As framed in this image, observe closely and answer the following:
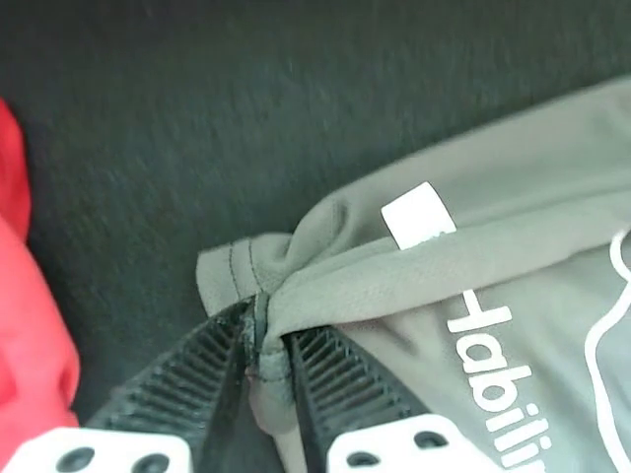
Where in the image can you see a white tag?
[418, 214]

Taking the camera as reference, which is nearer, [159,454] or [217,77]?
[159,454]

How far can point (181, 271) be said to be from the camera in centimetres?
16.5

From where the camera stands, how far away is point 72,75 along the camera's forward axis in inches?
6.36

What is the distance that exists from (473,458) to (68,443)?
0.211ft

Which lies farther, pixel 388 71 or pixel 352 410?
pixel 388 71

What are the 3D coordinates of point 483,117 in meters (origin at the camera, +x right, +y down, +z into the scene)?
(0.061, -0.039, 0.154)

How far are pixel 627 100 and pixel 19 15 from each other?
0.211 metres

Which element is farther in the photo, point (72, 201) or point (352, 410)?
point (72, 201)

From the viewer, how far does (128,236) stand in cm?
16.5

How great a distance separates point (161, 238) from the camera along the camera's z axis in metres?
0.165

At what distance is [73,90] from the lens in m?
0.162

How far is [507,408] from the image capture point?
0.521 feet

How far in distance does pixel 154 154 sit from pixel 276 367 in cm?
9.0

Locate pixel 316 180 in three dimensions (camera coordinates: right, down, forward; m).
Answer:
(0.004, -0.018, 0.160)

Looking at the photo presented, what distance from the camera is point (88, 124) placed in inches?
6.40

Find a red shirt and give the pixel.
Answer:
(25, 325)

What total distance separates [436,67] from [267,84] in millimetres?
58

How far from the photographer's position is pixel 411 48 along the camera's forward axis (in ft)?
0.505
